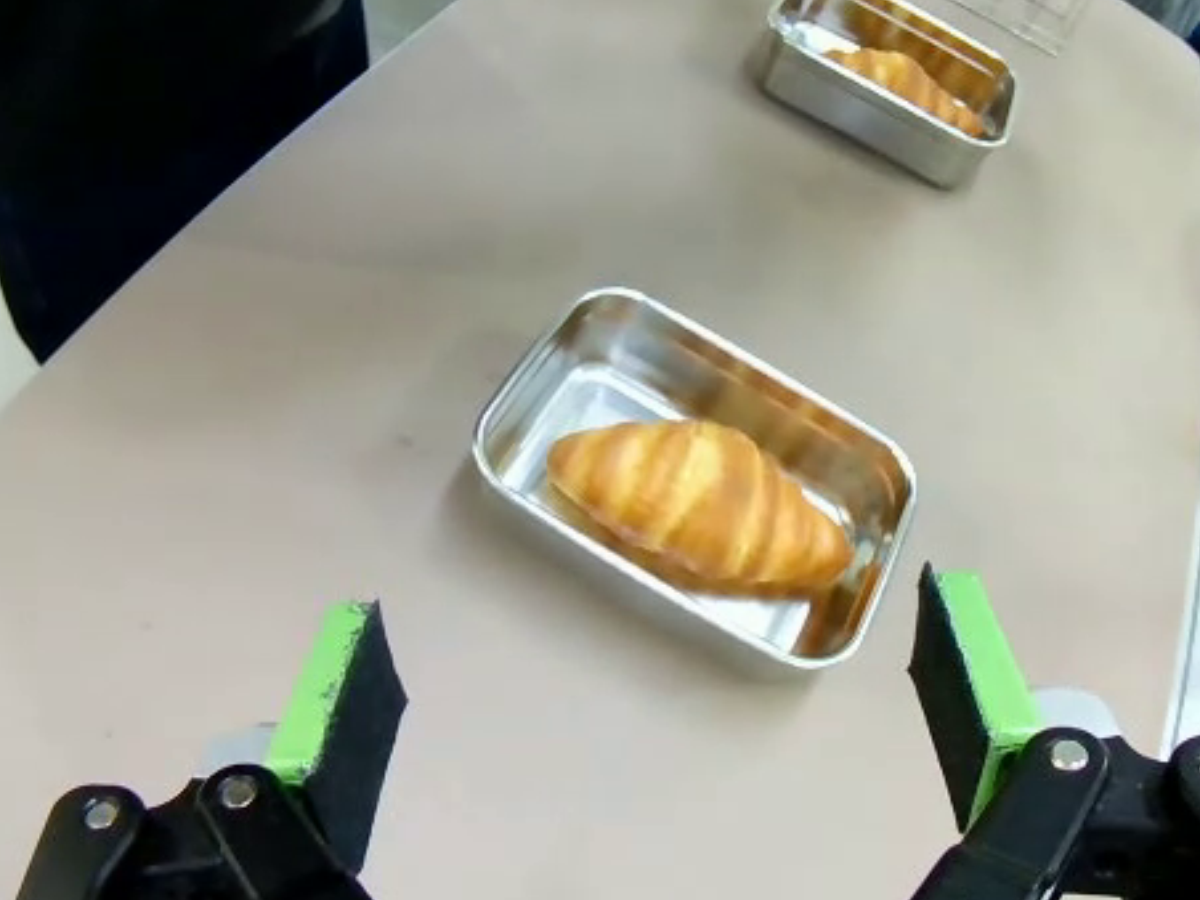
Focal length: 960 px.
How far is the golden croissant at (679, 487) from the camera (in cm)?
44.8
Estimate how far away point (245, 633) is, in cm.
37.4
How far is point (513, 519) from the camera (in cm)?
43.7
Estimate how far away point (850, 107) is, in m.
0.638
